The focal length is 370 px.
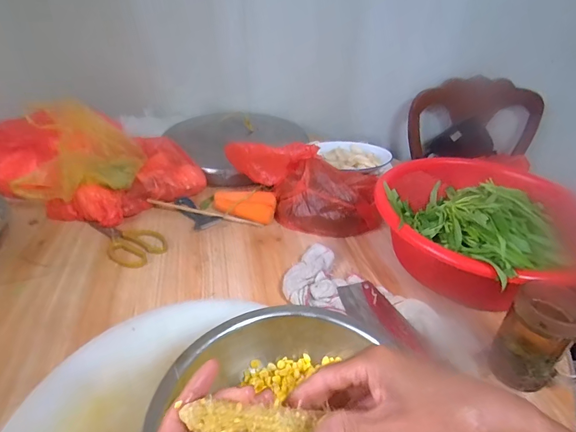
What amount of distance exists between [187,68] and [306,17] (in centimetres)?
40.7

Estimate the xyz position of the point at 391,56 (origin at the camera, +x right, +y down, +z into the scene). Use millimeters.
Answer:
(328, -508, 1173)

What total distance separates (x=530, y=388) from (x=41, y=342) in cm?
69.2

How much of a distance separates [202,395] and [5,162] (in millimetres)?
894

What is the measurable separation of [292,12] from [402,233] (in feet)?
2.82

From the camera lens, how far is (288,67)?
3.929 ft

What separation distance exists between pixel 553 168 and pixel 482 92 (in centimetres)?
36.7

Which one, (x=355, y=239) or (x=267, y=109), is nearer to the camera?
(x=355, y=239)

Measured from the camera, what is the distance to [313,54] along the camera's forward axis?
3.865 ft

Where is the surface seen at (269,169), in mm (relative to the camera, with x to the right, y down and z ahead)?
(-39, -99, 792)

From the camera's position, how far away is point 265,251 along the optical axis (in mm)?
735

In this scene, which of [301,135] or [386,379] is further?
[301,135]

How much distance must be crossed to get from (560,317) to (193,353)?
0.47 meters

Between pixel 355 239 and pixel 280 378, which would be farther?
pixel 355 239

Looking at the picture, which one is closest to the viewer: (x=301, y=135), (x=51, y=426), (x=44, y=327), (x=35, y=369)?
(x=51, y=426)

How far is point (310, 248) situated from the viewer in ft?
2.38

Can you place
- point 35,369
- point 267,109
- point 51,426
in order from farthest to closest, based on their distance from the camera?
point 267,109 → point 35,369 → point 51,426

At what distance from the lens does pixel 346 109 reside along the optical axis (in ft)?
4.07

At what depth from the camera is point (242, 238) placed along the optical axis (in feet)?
2.51

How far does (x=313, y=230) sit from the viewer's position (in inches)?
30.51

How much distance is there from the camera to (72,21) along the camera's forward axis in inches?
40.80

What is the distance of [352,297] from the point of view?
0.61 meters

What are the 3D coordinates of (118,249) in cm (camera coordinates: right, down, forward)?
(-33.2, 6.6, 72.6)
